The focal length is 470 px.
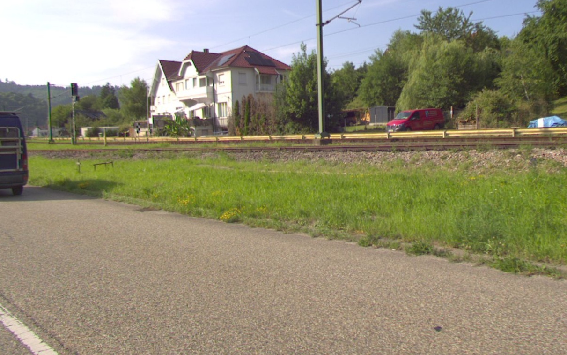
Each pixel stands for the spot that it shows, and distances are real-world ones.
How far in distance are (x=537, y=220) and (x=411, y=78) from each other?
39.8 meters

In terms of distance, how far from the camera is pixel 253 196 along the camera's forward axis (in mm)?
10807

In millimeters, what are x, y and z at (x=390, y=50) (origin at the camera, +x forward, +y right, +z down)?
(58112, 13745, -15862)

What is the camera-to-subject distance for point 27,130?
14513 mm

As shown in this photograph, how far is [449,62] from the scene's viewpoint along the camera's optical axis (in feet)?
123

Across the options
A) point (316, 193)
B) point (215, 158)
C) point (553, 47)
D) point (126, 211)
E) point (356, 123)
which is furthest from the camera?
point (356, 123)

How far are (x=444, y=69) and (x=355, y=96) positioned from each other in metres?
29.5

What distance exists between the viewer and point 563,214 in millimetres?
6300

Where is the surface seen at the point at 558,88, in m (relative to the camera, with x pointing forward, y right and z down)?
(37.93, 23.96, -7.43)

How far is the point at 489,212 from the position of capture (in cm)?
650

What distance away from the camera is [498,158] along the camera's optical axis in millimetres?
12182

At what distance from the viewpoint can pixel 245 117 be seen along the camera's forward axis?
45982 millimetres

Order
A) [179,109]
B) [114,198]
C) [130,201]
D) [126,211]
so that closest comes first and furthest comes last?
[126,211]
[130,201]
[114,198]
[179,109]

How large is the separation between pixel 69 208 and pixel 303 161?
7441 millimetres

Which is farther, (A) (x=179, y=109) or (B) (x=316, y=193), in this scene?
(A) (x=179, y=109)

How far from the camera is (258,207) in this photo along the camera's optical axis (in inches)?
368

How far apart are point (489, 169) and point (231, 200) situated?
6.56 m

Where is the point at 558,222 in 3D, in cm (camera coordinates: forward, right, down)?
(588, 363, 59)

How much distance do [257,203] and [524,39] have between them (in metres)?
39.9

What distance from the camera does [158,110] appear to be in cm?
7889

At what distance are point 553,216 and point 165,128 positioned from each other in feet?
202

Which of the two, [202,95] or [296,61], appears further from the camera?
[202,95]

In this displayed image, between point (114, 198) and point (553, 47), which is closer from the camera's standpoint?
point (114, 198)
